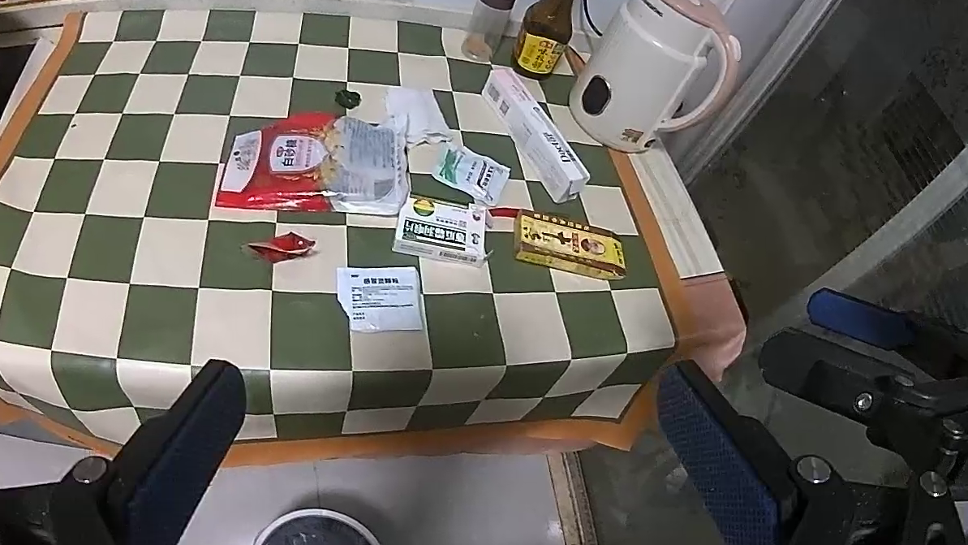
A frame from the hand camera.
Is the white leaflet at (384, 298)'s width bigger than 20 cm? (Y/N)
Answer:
N
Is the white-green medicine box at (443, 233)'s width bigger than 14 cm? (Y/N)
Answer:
N
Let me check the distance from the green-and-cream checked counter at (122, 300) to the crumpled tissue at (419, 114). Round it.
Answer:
44 cm
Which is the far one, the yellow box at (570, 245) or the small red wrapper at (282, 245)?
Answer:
the yellow box
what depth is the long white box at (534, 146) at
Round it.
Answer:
66 cm
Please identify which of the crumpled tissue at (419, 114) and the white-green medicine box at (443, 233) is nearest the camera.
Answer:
the white-green medicine box
